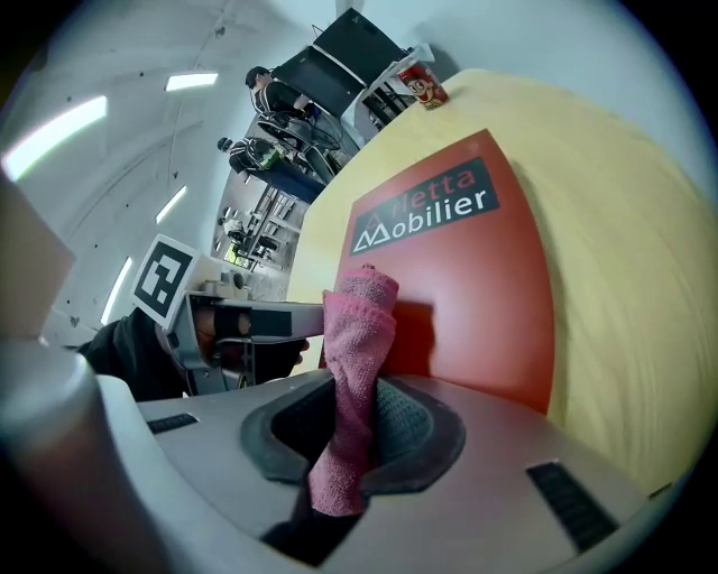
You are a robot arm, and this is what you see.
I'd like to know the distance between the point at (477,275) and the pink terry cloth near (357,338). Answer in inches.

2.9

Please compare the pink terry cloth near (357,338) and the point at (451,136) and say which is nearer to the camera.

pink terry cloth near (357,338)

how far away is the point at (469,264) from the camera in this shot
Answer in inches.

3.4

Please estimate how far the point at (285,249) lies from the point at (445,314). Answer in inches.

155.6

What's the as-the-crow-flies distance from the point at (469,264) to the point at (406,349)? Answer in inches.

2.5

Estimate the camera's range to the point at (477,275). Answer in inches.

3.1

